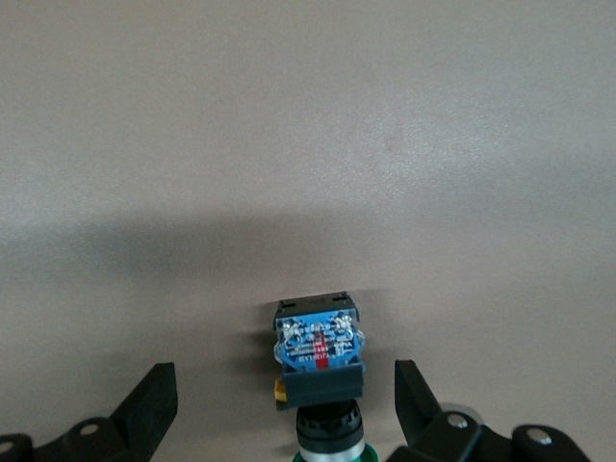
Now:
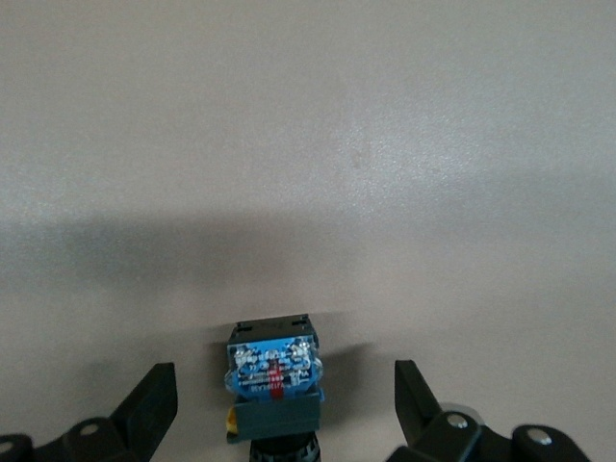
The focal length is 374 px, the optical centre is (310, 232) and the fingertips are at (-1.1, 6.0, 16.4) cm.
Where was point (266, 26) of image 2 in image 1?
[300, 18]
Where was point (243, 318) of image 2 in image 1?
[286, 296]
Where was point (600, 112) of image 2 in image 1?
out of view
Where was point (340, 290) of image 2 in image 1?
[376, 268]
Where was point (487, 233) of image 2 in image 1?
[517, 211]
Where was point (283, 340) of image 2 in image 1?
[327, 313]
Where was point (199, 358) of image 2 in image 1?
[246, 334]
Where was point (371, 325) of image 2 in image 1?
[405, 302]
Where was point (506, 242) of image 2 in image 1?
[537, 219]
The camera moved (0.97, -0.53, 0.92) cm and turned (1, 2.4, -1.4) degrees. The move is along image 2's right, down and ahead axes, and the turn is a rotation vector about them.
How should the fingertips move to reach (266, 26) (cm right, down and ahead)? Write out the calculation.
Match in image 1: (300, 18)
Lens distortion: small
With the camera's turn undone = (300, 18) rotated by (-1, -2.4, 1.4) degrees = (290, 26)
Parallax in x = 290 − 266 = 24 px
Pixels from centre = 290 − 310 = -20 px
Depth = (focal length × move right − pixels from centre × move ahead) / parallax = (374 × 0.97 − (-20) × 0.92) / 24 = (362.78 − (-18.4)) / 24 = 381.18 / 24 = 15.9 cm
Right of the camera = (x − centre x) × depth / focal length = (266 − 310) × 15.9 / 374 = -1.9 cm
Down from the camera = (y − centre y) × depth / focal length = (26 − 232) × 15.9 / 374 = -8.8 cm
Offset = (right, down, depth) − fingertips = (-1.9, -8.8, 15.9) − (-1.1, 6.0, 16.4) = (-0.8, -14.8, -0.5) cm
Between the fingers? no
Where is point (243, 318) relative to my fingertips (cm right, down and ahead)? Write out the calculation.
Match in image 1: (286, 296)
Lens distortion: small
With the camera's turn undone = (286, 296) rotated by (-1, -2.4, 1.4) degrees = (268, 302)
Parallax in x = 268 − 243 = 25 px
Pixels from centre = 268 − 310 = -42 px
Depth = (focal length × move right − pixels from centre × move ahead) / parallax = (374 × 0.97 − (-42) × 0.92) / 25 = (362.78 − (-38.64)) / 25 = 401.42 / 25 = 16.1 cm
Right of the camera = (x − centre x) × depth / focal length = (243 − 310) × 16.1 / 374 = -2.9 cm
Down from the camera = (y − centre y) × depth / focal length = (318 − 232) × 16.1 / 374 = 3.7 cm
Offset = (right, down, depth) − fingertips = (-2.9, 3.7, 16.1) − (-1.1, 6.0, 16.4) = (-1.8, -2.3, -0.3) cm
Between the fingers? no
